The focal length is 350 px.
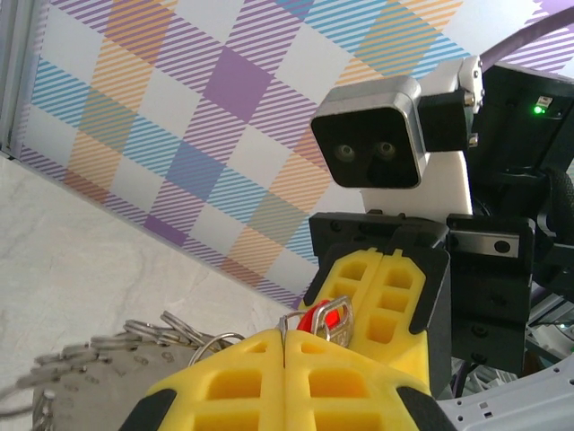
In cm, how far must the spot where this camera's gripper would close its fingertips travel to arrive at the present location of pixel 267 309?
57.7

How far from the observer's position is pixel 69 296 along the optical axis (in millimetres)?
468

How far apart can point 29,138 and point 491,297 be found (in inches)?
30.64

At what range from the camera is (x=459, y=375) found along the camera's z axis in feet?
2.302

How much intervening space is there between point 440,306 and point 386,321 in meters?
0.021

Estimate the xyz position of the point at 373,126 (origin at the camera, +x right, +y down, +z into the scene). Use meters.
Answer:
(0.035, -0.035, 0.136)

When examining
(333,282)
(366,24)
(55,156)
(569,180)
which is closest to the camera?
(333,282)

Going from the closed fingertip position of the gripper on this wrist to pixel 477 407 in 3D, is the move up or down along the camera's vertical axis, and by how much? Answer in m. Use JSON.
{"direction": "down", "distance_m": 0.180}

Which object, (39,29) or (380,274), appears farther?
(39,29)

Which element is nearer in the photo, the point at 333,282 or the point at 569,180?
the point at 333,282

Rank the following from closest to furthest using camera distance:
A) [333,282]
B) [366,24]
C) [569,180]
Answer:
1. [333,282]
2. [569,180]
3. [366,24]

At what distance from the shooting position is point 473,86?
0.464 feet

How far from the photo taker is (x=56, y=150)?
659 mm

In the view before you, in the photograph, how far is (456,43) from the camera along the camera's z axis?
1.641 feet

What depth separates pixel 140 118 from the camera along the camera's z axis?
0.612 m

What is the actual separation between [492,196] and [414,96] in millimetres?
120

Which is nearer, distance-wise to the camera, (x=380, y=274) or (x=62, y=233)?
(x=380, y=274)

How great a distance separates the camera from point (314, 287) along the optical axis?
5.84 inches

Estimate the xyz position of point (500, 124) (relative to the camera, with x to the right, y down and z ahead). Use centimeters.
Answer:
(11.7, -5.0, 18.8)

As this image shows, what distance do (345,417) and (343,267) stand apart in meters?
0.094

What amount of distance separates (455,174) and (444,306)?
0.062 m

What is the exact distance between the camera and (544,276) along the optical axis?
8.72 inches

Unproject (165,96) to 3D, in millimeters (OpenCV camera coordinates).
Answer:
(-196, -202, 589)

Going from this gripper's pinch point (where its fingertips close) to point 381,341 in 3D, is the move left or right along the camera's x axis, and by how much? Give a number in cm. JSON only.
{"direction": "right", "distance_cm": 3.5}

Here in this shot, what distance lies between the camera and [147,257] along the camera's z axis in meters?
0.594

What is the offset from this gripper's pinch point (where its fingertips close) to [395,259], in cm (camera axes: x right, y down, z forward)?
(4.5, -1.8, 5.0)

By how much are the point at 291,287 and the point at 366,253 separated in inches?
23.85
